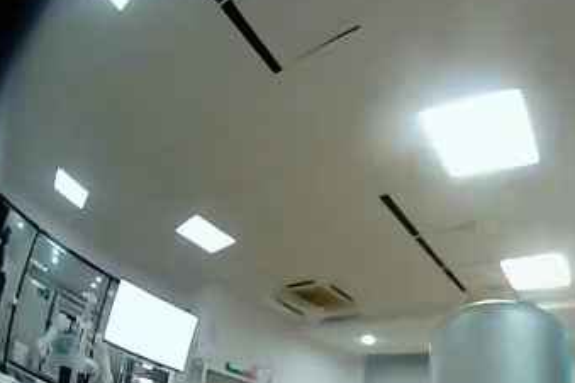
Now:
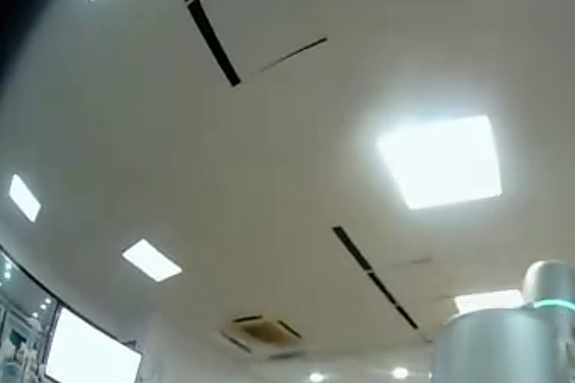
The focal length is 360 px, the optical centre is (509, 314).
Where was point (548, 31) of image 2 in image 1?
[568, 7]
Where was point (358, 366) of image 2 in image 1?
[409, 329]
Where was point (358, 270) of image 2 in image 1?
[406, 235]
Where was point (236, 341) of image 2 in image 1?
[289, 305]
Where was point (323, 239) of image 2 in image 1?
[370, 207]
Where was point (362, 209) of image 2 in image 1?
[406, 178]
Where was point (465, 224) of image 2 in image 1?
[506, 191]
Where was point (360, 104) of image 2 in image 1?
[397, 83]
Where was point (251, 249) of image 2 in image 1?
[303, 219]
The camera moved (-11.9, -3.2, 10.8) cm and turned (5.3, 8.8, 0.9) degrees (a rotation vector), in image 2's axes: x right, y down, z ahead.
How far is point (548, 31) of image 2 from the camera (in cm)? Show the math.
Same point in image 1: (568, 7)
Lens distortion: too large to triangulate
Depth: about 124.2 cm
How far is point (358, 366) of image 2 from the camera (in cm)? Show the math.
Same point in image 1: (409, 329)
Lens distortion: too large to triangulate
Depth: about 441.6 cm
